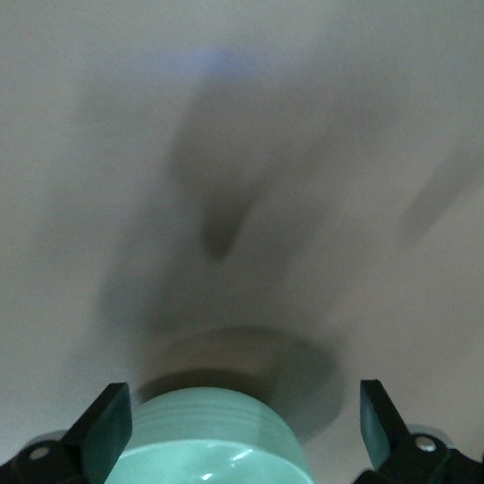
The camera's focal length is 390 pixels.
- gripper line to the light-blue cup seen at (213, 436), vertical (wrist cam): 3.7 cm down.
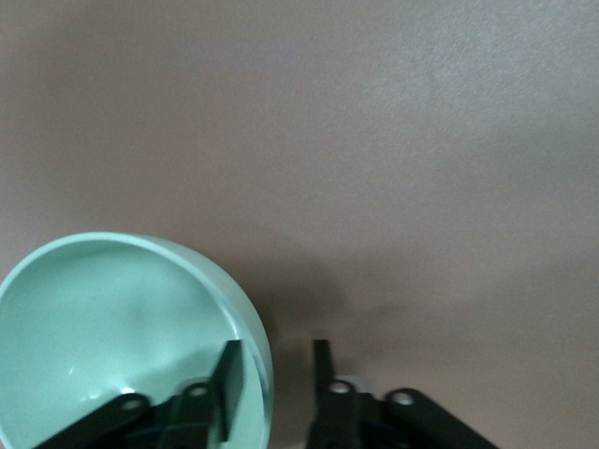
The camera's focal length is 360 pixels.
- gripper line to the mint-green bowl seen at (109, 313), vertical (wrist cam): 1.3 cm up.
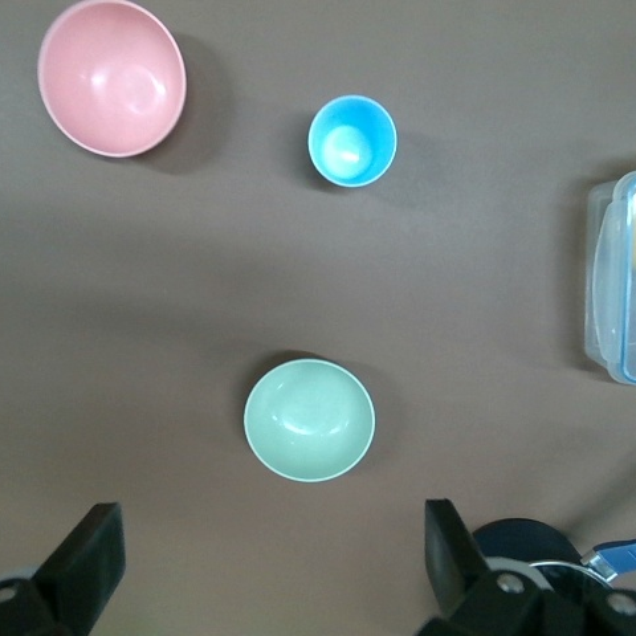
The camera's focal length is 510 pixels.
- gripper line to the light-blue cup seen at (351, 131), vertical (wrist cam): 20.5 cm up.
